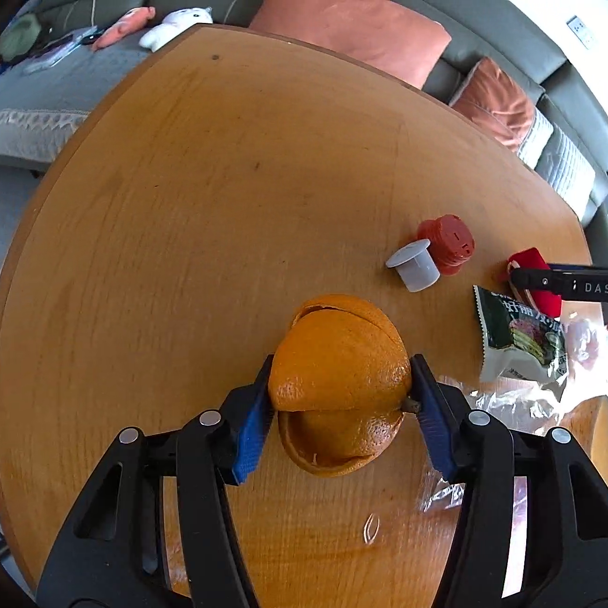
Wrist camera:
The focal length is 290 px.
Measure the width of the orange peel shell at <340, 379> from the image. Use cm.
Approx. 4.8 cm.
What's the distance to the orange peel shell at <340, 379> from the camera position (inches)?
Approx. 3.7 in.
